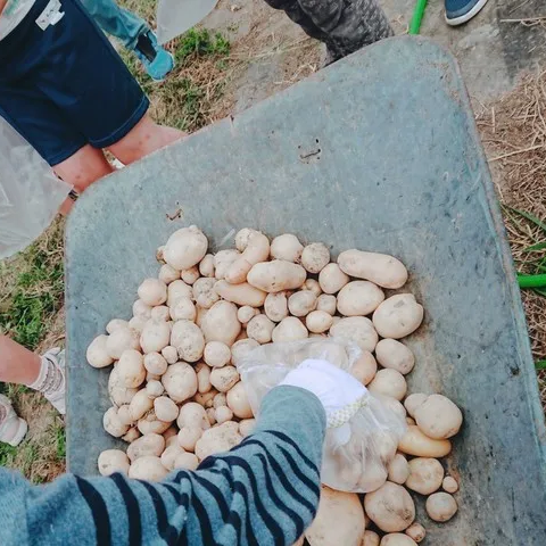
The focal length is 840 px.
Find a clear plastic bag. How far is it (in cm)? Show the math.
Pixel: (342, 441)
Opposite edges: (269, 344), (386, 479)
Span in the image = √((386 - 269)² + (479 - 344)²) = 179 px
Physical span ≈ 22.8 cm
Depth = focal length · physical span / span in the image = 840 · 22.8 / 179 = 107.0 cm
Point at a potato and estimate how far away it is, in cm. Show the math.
Pixel: (373, 267)
Opposite edges: (337, 257), (407, 276)
Span in the image = √((407 - 337)² + (276 - 257)²) = 73 px
Physical span ≈ 10.0 cm
Depth = focal length · physical span / span in the image = 840 · 10.0 / 73 = 115.1 cm
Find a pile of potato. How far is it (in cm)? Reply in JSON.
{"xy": [216, 407], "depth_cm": 123.8}
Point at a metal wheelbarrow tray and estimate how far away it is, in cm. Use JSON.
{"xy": [385, 201], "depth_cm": 113.9}
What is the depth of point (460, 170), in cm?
102.6
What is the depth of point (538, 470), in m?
0.885
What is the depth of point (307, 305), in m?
1.218
